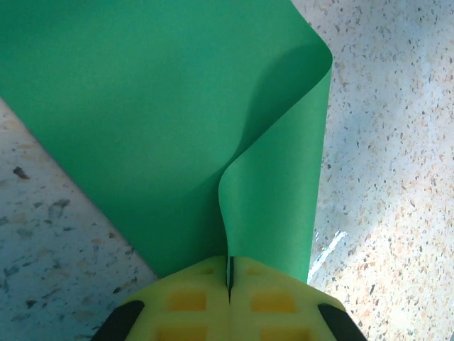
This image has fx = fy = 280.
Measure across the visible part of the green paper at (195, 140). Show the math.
Real span ≈ 9.8 cm
Edge pixels: (39, 140), (322, 140)
Apparent span = 322 − 39 = 283 px
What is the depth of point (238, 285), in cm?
7.1
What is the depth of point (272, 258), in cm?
10.3
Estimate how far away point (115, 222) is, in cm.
7.8
